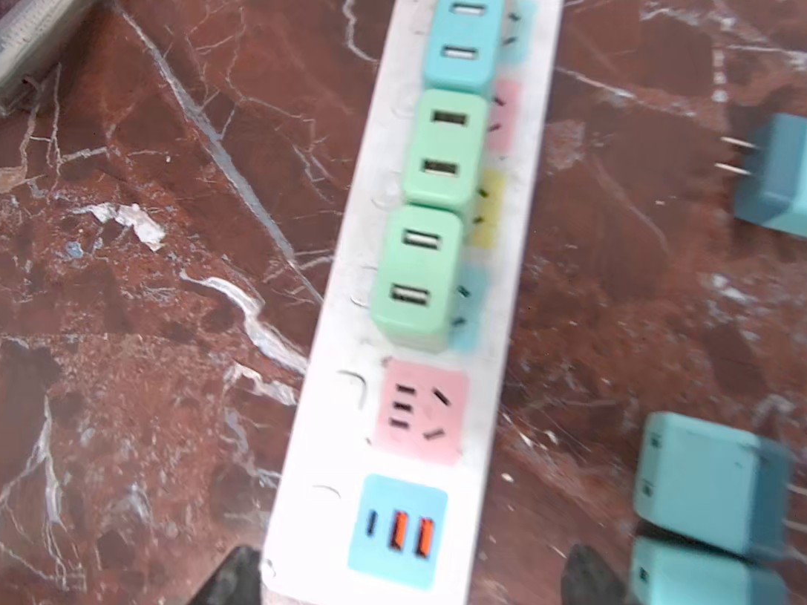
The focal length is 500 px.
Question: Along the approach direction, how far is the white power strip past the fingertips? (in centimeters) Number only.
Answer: 8.6

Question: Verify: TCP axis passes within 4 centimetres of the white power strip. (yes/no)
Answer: No.

